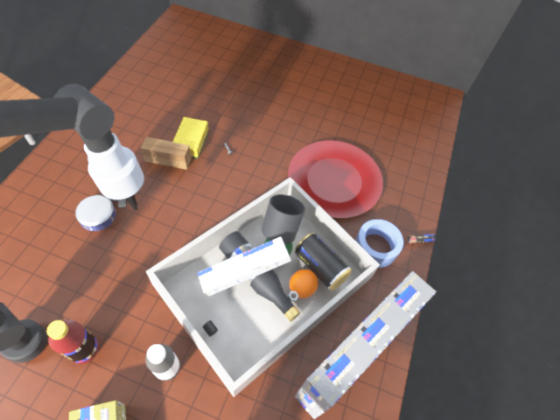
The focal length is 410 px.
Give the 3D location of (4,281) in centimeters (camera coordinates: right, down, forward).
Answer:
(-60.3, 15.6, 89.7)

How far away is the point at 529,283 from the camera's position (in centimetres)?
184.5

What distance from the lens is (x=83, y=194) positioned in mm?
1028

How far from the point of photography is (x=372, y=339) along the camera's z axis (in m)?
0.69

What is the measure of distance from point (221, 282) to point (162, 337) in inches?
6.85

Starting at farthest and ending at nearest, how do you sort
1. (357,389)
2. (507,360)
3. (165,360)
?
(507,360)
(357,389)
(165,360)

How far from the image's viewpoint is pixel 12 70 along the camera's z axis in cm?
233.5

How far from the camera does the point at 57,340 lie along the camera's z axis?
0.72 m

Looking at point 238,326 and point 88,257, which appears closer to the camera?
point 238,326

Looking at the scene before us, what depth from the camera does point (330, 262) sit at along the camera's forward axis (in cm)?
87.8

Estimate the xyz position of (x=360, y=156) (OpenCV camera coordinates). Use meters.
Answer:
(0.226, -0.150, 1.140)

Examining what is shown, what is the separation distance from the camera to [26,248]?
3.091 feet

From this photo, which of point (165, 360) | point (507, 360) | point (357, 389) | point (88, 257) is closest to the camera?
point (165, 360)

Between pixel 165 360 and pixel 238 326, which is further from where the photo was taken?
pixel 238 326

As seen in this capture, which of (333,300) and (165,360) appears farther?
(333,300)

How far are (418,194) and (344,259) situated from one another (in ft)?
0.97

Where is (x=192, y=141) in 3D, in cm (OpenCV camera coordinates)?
(-23.3, -18.4, 109.6)

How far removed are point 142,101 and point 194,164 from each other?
0.945ft

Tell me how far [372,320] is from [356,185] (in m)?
0.47

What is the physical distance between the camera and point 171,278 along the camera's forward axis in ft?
3.03

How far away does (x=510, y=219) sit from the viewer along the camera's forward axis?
6.648 ft

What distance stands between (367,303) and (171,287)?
0.44m

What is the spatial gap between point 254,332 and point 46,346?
16.60 inches
